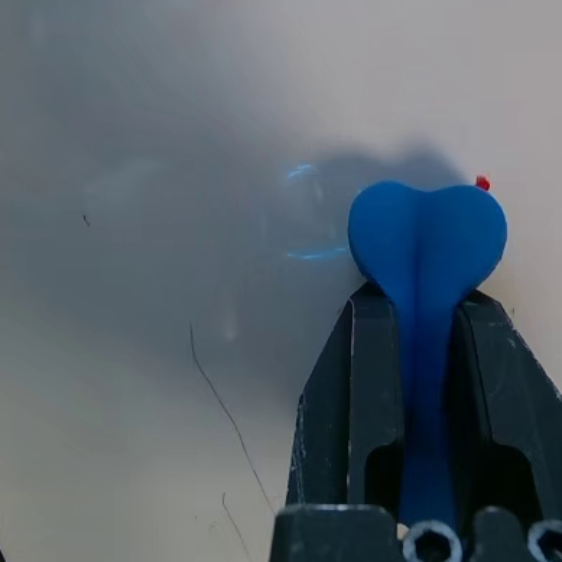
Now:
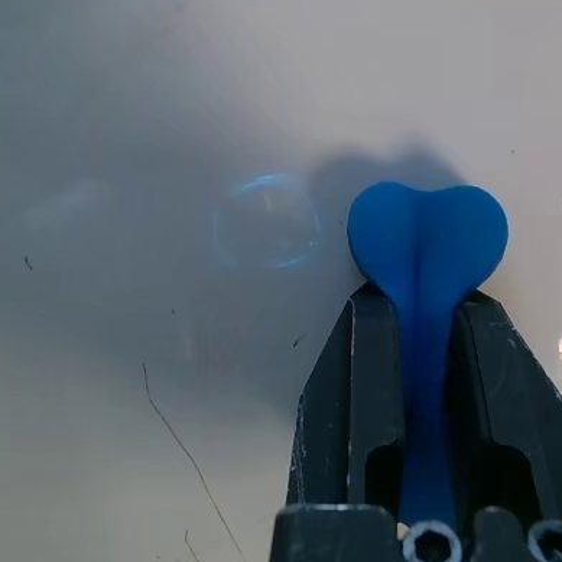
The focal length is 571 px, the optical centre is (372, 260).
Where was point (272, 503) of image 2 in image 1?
hidden
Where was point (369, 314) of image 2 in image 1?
on the gripper
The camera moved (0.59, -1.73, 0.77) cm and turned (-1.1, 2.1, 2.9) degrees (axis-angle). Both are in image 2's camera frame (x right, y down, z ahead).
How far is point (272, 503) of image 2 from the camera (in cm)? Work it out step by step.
Match in image 1: hidden, so can't triangulate
Estimated depth ≈ 14.0 cm
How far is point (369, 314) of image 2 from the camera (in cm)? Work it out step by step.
Match in image 1: it moves with the camera, so can't triangulate
Estimated depth ≈ 10.1 cm
